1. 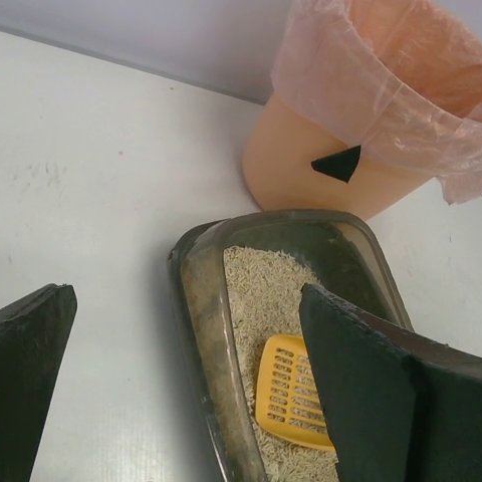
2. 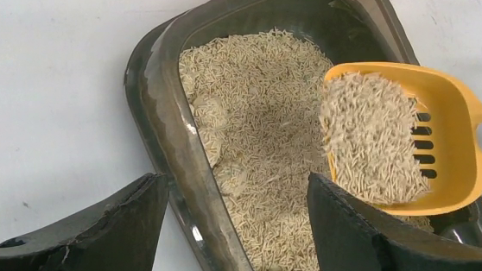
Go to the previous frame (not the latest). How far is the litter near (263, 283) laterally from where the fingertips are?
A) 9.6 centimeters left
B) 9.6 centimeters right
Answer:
B
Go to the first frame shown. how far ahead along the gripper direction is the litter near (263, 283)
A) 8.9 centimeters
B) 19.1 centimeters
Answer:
B
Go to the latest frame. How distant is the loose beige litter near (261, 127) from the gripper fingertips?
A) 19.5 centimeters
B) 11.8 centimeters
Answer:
A
